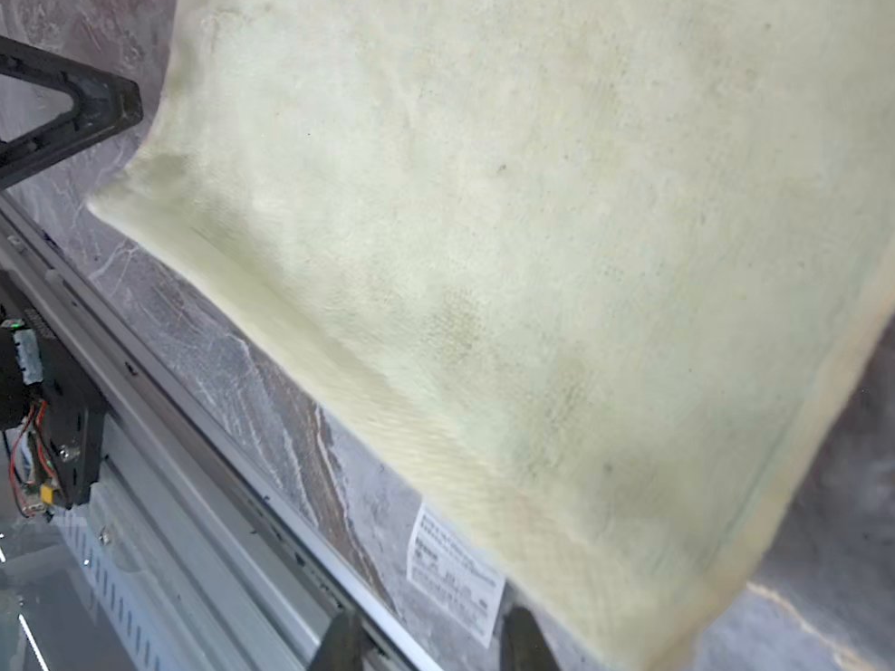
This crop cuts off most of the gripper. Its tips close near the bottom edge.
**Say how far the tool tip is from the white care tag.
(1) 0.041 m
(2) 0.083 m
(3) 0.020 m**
(2)

